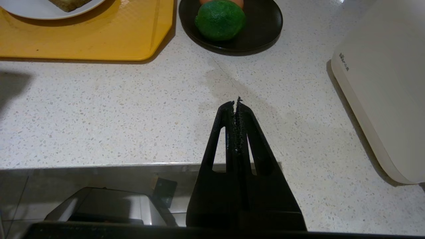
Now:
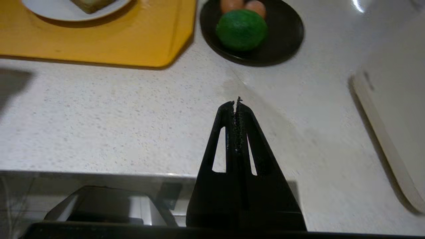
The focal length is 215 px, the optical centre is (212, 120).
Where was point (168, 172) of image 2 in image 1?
[155, 161]
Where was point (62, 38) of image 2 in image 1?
[42, 37]
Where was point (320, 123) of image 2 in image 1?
[301, 106]
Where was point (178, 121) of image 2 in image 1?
[163, 111]
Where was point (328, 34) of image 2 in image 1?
[306, 21]
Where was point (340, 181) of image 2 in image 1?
[322, 159]
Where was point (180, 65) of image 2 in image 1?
[162, 58]
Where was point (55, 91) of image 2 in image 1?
[37, 89]
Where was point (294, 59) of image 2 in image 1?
[274, 47]
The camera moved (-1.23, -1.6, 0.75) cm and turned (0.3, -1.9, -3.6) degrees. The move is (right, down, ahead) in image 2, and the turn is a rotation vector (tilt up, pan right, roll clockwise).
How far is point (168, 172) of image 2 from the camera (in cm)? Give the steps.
Same point in image 1: (155, 161)
Lens distortion: small
Without the rotation = (155, 161) rotated by (-0.3, 1.9, 3.6) degrees = (160, 158)
Parallax in y = 158 - 172 = -14 px
Pixels from centre = 158 - 120 = 38 px
Depth = (focal length * move down - pixels from centre * move ahead) / parallax = (215 * (-1.6) - 38 * 0.75) / (-14) = (-344 - 28.5) / (-14) = -372.5 / (-14) = 26.6 cm
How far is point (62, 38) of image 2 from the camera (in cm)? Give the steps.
Same point in image 1: (42, 37)
Lens distortion: small
Without the rotation = (42, 37) rotated by (-0.3, 1.9, 3.6) degrees = (59, 30)
Parallax in y = 30 - 38 = -8 px, too small to triangulate
Depth by eye ≈ 36.0 cm
